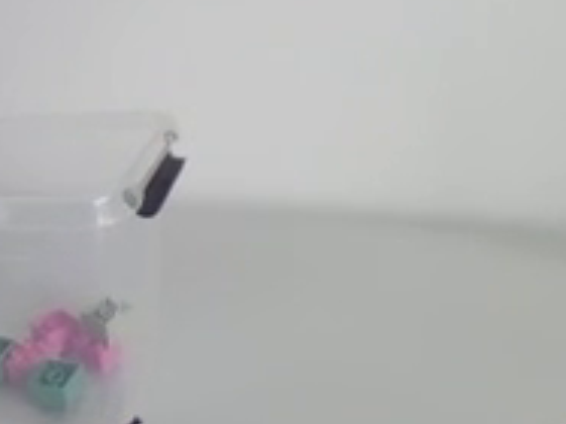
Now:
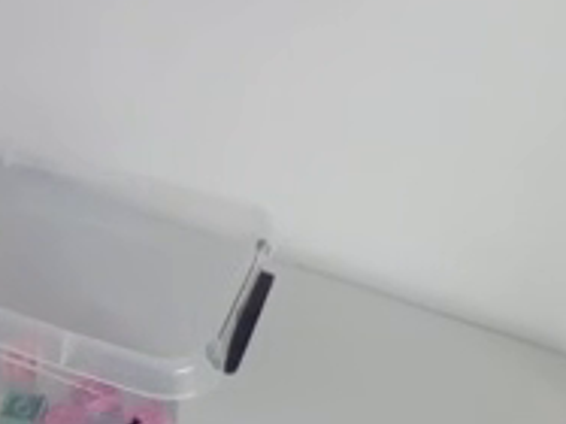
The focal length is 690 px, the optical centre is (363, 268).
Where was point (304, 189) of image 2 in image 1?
[217, 136]
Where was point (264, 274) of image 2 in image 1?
[174, 156]
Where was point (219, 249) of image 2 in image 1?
[136, 160]
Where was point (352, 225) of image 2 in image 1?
[268, 157]
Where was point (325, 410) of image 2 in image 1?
[273, 305]
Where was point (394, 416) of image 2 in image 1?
[340, 298]
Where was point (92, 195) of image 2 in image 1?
[17, 144]
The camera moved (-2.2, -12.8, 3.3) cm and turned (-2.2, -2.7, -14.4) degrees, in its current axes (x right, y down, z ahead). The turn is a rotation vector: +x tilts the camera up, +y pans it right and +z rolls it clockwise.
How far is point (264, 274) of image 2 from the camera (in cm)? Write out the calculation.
Same point in image 1: (174, 156)
Lens distortion: too large to triangulate
Depth ≈ 43.6 cm
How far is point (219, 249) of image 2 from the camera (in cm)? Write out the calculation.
Same point in image 1: (136, 160)
Lens distortion: too large to triangulate
Depth ≈ 47.8 cm
